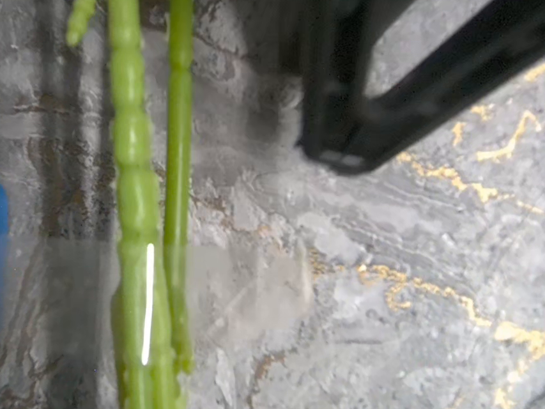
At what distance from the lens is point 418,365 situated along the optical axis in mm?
122

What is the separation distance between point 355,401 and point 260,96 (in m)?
0.079

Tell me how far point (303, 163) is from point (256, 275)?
0.030 metres

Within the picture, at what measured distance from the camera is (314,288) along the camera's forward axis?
118mm

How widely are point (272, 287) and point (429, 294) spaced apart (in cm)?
3.8

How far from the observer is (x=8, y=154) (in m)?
0.108

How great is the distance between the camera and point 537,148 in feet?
0.403

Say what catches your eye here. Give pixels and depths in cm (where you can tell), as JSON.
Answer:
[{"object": "bouquet stems", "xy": [137, 156]}, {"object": "tape strip", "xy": [248, 282], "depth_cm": 11.6}]

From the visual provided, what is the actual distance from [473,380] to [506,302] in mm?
20

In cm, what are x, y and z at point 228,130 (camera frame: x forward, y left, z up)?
(11.5, 1.3, 1.8)

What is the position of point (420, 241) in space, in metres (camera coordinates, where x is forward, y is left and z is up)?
(0.121, -0.035, -0.009)

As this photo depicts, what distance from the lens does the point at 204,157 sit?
0.114 m

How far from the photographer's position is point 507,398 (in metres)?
0.124

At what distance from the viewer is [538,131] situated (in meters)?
0.123

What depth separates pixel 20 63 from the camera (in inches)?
4.23
